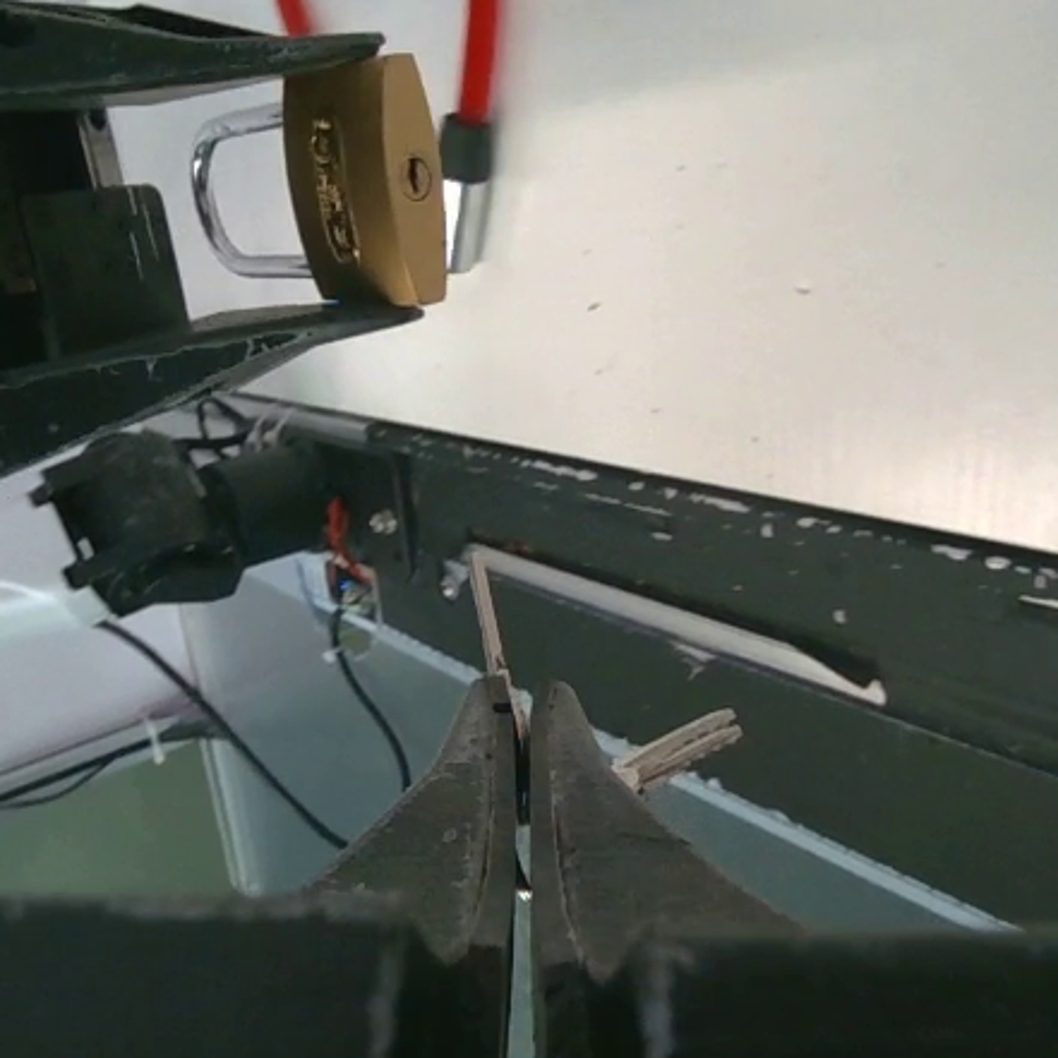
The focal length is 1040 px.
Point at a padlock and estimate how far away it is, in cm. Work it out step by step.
Location: (363, 181)
Endpoints: (319, 73), (319, 289)
Apparent size = 289 − 73 = 216 px
Real size ≈ 5.2 cm
Depth = focal length × real size / apparent size = 1040 × 5.2 / 216 = 25.0 cm
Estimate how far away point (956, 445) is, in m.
0.30
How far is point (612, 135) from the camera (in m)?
0.37
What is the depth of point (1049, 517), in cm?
28.4
